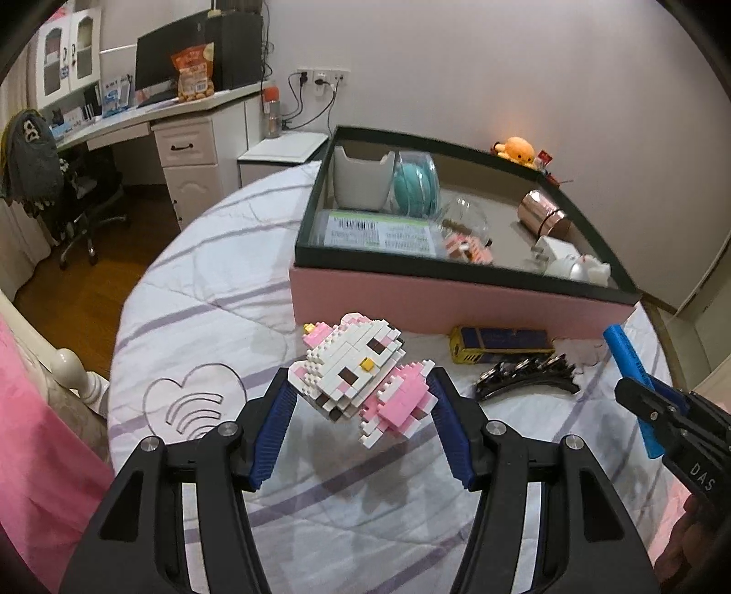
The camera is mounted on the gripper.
Say how far the spot at pixel column 188, row 396 is from the spot at pixel column 315, row 248. Answer in m. Round it. 0.10 m
Less than 0.2 m from the camera: is that where the spot at pixel column 188, row 396 is? Answer yes or no. yes
how far the spot at pixel column 232, row 375 from the spot at pixel column 260, row 437
Answer in m. Round it. 0.07 m
